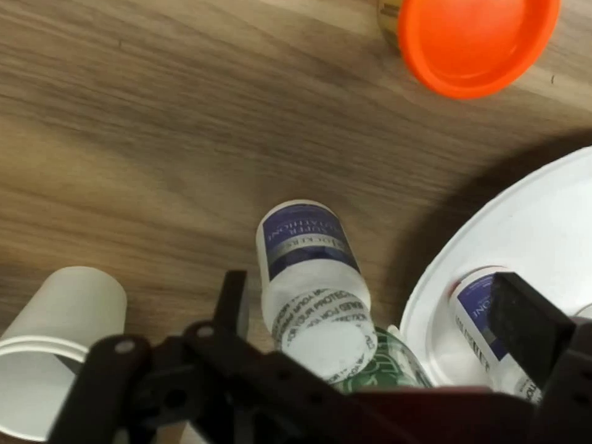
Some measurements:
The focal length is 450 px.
[request] Does the white bottle seen at column 314, row 280 fit in 0.03 m of space side to side? Yes or no?
[reply] no
[request] Range to the white bottle seen at column 314, row 280?
[reply] approx. 0.175 m
